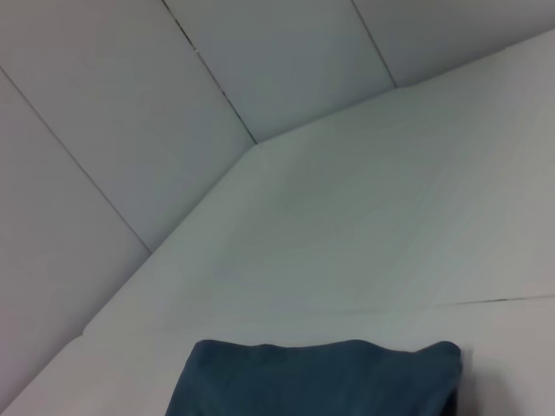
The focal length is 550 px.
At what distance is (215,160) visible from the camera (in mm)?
1244

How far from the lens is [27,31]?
0.951 meters

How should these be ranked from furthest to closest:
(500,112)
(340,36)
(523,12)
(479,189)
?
(340,36) → (523,12) → (500,112) → (479,189)

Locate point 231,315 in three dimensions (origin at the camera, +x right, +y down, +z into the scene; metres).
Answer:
(-0.057, 0.132, 0.679)

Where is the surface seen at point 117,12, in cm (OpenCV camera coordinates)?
(-31.0, -38.0, 109.0)

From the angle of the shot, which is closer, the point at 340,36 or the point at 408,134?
the point at 408,134

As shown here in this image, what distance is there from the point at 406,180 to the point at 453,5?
376 millimetres

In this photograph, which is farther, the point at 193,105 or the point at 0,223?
the point at 193,105

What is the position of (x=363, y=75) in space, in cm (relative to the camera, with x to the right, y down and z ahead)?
(16.5, -25.5, 107.3)

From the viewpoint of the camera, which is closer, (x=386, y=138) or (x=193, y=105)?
(x=386, y=138)

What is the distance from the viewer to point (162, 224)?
1125mm

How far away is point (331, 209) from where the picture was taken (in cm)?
76.8

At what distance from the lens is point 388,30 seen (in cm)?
98.9

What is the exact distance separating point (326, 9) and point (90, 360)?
718 millimetres

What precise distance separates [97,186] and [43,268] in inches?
6.93

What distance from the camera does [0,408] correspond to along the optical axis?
86.9 cm

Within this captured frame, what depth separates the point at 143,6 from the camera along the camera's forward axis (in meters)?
1.136

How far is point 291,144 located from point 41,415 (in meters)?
0.674

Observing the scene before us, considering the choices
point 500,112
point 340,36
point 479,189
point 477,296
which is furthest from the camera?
point 340,36

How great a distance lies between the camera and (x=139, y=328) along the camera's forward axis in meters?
0.815

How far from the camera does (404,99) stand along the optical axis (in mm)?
978

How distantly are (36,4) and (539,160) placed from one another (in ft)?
2.776

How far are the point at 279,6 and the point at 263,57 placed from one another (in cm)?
12.0
